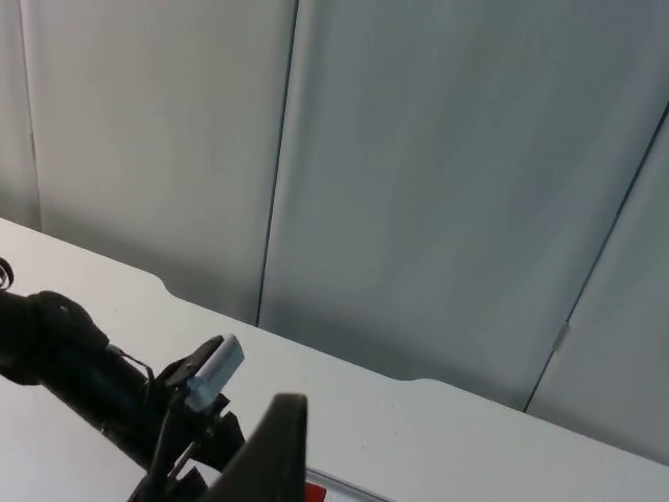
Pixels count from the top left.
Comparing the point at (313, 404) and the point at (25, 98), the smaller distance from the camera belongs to the point at (313, 404).
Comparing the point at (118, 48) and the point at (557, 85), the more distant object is the point at (118, 48).
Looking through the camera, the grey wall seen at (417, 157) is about 736 mm away.
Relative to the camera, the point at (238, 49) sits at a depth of 756 mm.
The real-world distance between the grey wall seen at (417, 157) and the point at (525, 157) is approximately 119 mm.
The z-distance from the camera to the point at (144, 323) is 839 mm.
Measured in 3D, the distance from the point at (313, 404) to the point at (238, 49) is 432 mm.
